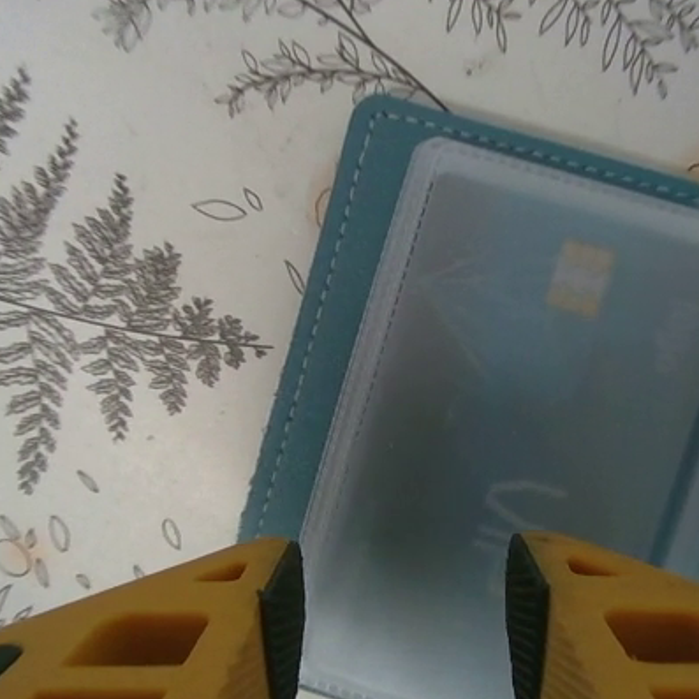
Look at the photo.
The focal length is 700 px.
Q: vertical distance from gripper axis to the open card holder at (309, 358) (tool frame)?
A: The open card holder at (309, 358) is 1.3 cm up.
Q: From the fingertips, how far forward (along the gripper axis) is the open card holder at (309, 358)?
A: About 3.5 cm, forward only.
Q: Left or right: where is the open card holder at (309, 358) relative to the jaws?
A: Easy: left.
